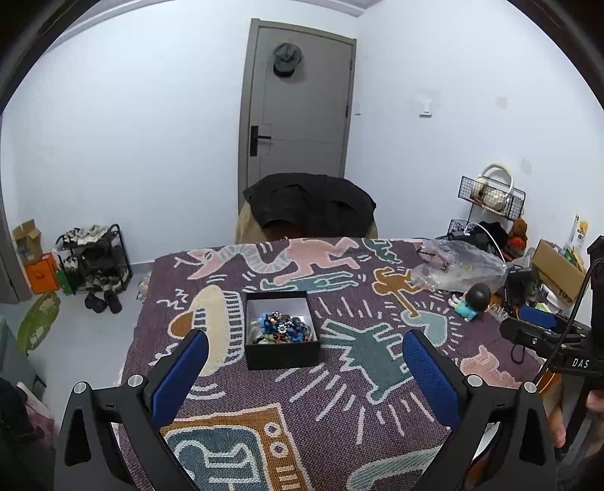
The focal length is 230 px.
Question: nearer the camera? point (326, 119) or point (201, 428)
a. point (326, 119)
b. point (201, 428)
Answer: b

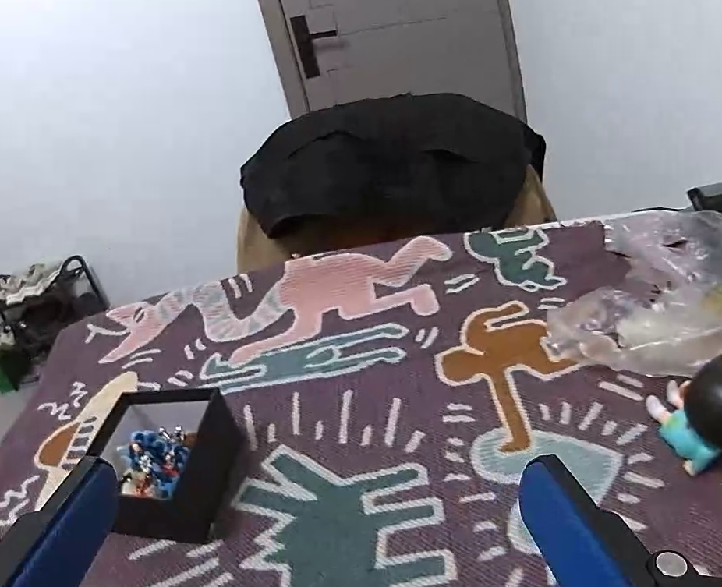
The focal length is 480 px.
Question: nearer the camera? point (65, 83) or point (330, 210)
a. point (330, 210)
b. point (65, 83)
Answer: a

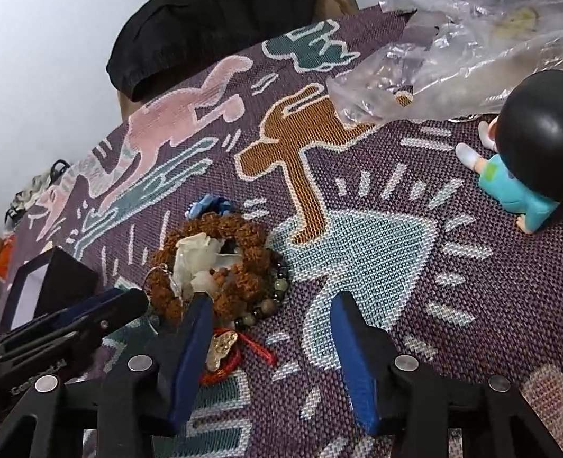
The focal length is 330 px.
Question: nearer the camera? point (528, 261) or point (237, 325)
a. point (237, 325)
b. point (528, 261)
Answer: b

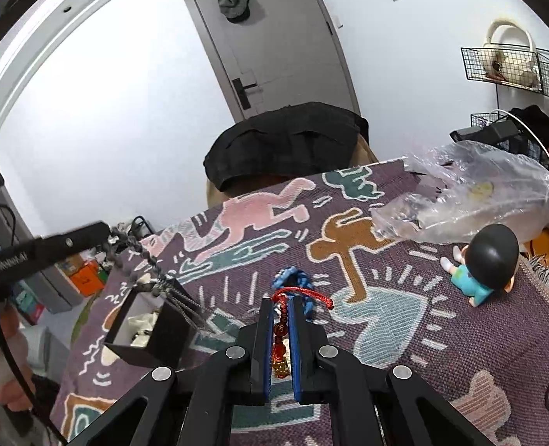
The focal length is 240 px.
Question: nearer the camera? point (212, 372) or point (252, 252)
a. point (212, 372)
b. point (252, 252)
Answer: a

